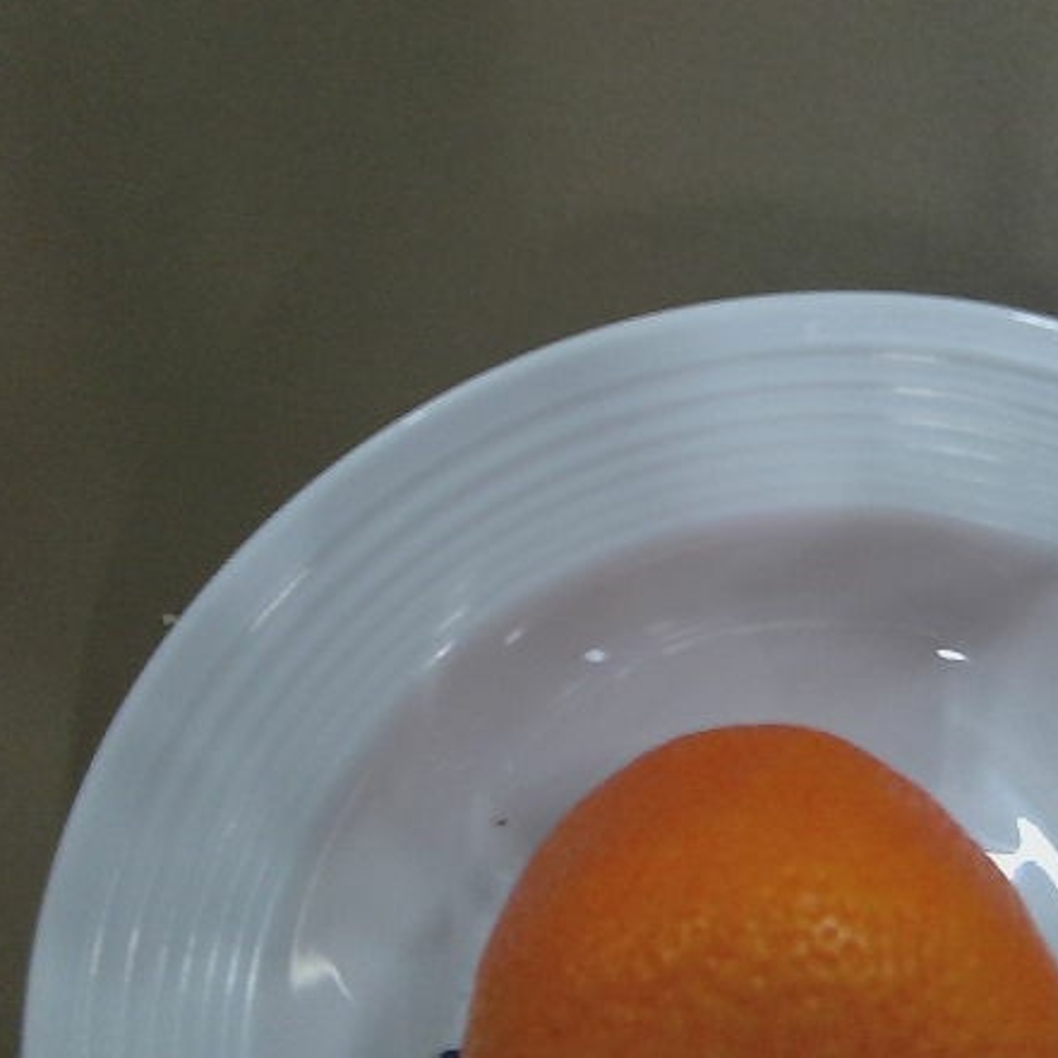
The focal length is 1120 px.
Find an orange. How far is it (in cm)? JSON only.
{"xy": [754, 896], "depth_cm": 12.2}
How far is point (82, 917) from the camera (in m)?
0.146
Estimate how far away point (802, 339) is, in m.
0.144
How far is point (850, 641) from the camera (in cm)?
16.7
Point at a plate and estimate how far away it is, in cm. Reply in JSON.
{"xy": [982, 540], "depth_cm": 15.4}
